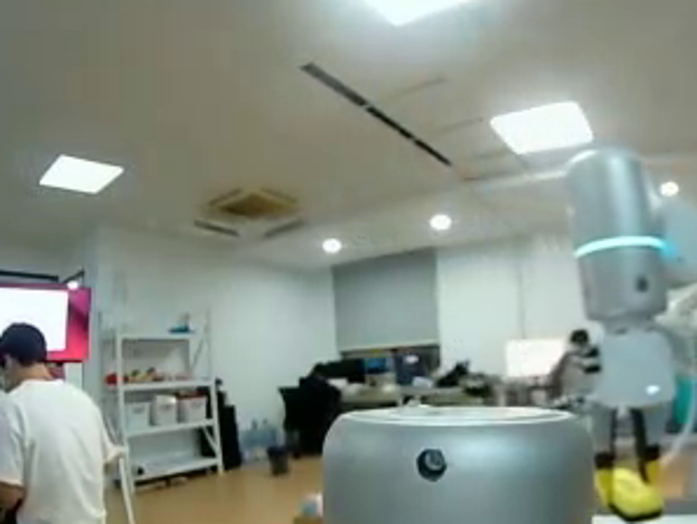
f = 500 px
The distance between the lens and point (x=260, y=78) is 2.69 m.
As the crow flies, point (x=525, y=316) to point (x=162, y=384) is 3.83 m.
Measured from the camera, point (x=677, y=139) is 3.07 m away.
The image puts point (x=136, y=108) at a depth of 2.84 m.
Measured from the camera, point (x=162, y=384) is 4.62 m away.
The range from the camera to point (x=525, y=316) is 5.01 m.
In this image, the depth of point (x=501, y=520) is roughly 0.06 m.
